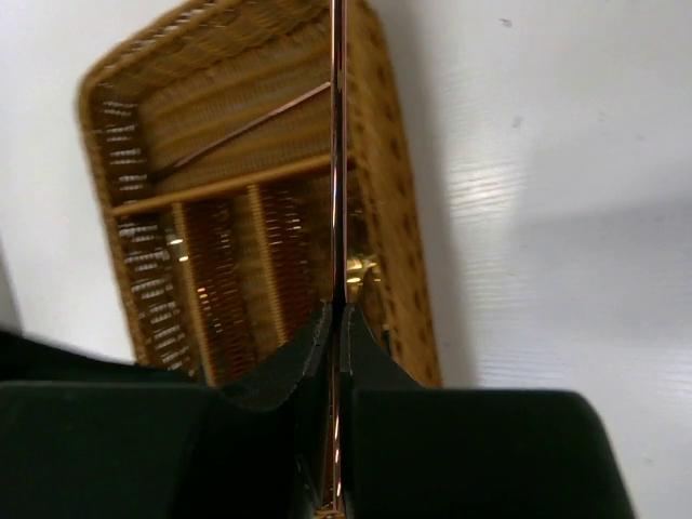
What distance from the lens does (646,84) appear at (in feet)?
0.750

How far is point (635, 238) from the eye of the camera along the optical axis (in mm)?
244

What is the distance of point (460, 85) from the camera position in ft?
0.905

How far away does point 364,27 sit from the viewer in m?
0.255

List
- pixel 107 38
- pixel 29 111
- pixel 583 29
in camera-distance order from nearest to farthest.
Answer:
1. pixel 583 29
2. pixel 107 38
3. pixel 29 111

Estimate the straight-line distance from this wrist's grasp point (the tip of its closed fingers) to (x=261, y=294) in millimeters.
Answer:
245

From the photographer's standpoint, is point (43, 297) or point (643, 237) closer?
point (643, 237)

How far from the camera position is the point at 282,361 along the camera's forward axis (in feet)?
0.293

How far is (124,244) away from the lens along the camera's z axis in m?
0.394

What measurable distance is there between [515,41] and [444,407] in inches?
11.00

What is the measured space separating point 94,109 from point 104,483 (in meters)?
0.439

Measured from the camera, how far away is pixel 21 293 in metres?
0.632

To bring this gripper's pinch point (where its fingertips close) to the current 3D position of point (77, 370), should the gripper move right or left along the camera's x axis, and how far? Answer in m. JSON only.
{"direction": "left", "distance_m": 0.122}

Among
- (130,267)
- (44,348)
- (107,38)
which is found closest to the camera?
(44,348)

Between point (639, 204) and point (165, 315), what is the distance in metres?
0.405

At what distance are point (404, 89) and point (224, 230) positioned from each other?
0.647 ft

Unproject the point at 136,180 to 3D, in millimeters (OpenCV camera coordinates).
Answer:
(-212, -74, 409)

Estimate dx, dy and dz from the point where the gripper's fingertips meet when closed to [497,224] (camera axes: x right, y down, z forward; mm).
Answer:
(100, -40, 131)

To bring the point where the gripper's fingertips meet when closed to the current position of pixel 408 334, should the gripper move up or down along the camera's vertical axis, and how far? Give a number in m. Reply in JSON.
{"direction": "down", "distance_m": 0.030}

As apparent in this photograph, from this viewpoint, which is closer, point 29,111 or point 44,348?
point 44,348

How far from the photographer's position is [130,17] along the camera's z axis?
41.1 cm

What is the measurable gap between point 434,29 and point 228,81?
0.178m

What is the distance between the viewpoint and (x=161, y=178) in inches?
16.45

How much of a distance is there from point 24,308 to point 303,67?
60.4 cm

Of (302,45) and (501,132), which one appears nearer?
(501,132)

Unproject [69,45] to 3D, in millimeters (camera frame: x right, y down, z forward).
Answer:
(-317, -233, 465)

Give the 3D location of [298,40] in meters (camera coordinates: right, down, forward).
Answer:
(-0.042, -0.162, 0.316)
